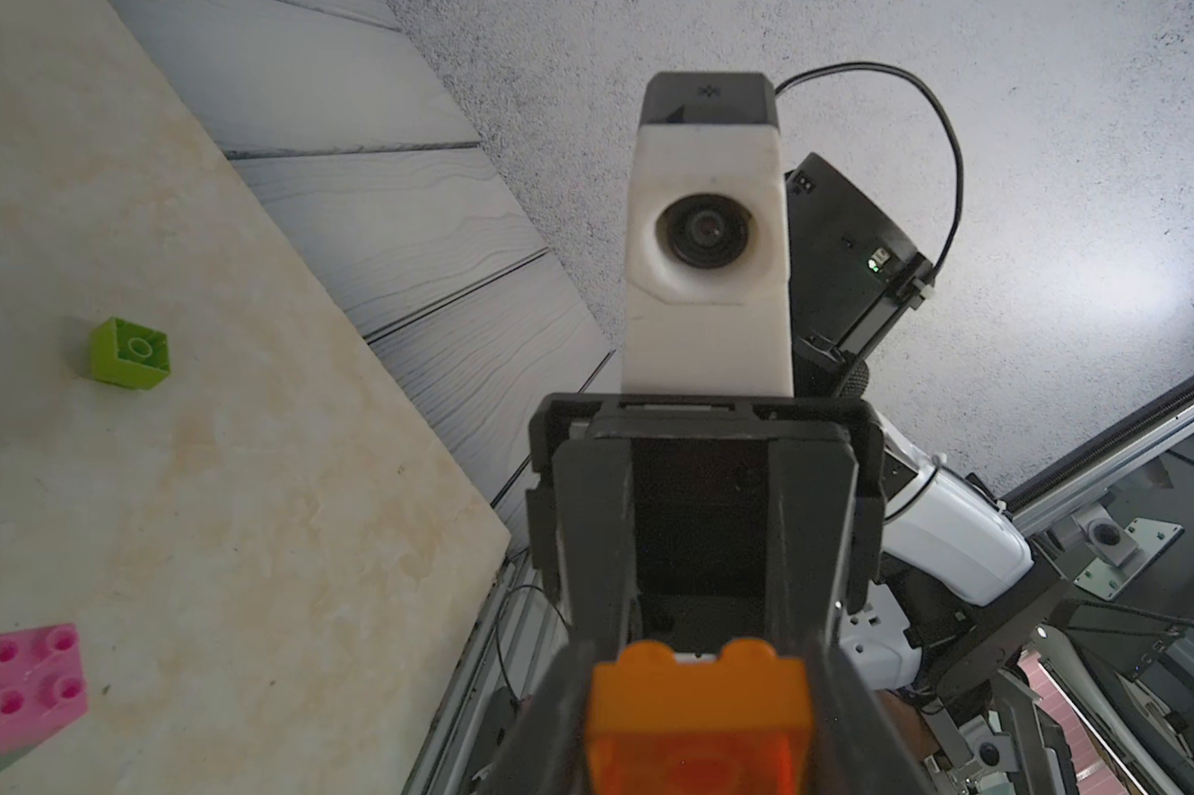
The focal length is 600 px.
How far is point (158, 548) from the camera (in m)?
0.341
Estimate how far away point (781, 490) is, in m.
0.139
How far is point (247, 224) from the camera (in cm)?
57.0
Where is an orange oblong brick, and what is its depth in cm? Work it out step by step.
Location: (695, 732)
Edges: (585, 731), (812, 731)
Span in the image = 812 - 585 = 227 px
Physical span ≈ 2.9 cm
Distance from the camera = focal length · physical span / span in the image = 600 · 2.9 / 227 = 7.7 cm
